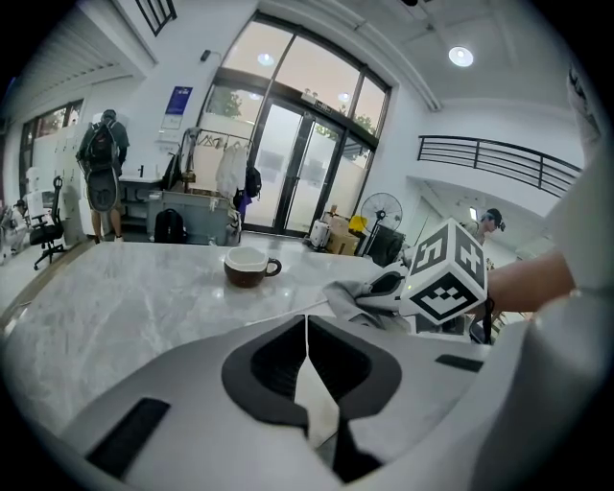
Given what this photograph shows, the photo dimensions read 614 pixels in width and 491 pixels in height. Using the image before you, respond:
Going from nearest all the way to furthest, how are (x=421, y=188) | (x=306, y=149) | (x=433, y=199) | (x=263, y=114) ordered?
(x=263, y=114), (x=306, y=149), (x=421, y=188), (x=433, y=199)

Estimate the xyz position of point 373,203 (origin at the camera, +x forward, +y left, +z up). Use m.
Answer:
(2.982, -1.491, 0.923)

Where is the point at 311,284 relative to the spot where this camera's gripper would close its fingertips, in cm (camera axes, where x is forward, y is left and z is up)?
(29.4, -0.7, -5.7)

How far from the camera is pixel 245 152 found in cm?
179.4

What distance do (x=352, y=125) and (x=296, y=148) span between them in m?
1.348

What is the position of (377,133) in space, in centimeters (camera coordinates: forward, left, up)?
(277.5, -171.1, 268.6)

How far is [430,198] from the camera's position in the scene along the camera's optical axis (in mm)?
4242

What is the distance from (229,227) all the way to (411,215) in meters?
5.015

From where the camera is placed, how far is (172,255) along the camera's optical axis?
0.312m

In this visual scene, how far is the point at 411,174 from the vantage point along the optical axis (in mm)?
3258

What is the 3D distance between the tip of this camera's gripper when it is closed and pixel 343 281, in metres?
0.174

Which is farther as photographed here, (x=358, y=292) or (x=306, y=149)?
(x=306, y=149)

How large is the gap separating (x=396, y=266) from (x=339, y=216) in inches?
121.89

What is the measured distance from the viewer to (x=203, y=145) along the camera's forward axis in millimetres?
1619

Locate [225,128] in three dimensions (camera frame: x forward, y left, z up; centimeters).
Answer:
(177.0, 128.1, 188.1)

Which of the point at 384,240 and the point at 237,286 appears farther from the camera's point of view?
the point at 384,240

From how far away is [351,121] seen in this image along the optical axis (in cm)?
239.7

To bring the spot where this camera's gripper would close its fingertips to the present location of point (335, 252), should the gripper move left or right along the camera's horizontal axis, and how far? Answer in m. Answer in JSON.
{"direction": "right", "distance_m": 0.537}

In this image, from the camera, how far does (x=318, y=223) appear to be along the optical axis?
2630 mm

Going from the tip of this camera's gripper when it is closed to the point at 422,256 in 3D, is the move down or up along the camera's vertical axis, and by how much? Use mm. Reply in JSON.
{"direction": "up", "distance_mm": 41}

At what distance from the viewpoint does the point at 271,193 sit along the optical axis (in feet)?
8.436

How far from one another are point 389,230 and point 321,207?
156.6 cm

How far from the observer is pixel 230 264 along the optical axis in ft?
0.904

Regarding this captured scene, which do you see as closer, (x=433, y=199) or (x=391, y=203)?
(x=391, y=203)

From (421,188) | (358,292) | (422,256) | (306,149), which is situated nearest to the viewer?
(422,256)

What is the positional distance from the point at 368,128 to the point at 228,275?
401.7cm

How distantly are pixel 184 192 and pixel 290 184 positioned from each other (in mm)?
1821
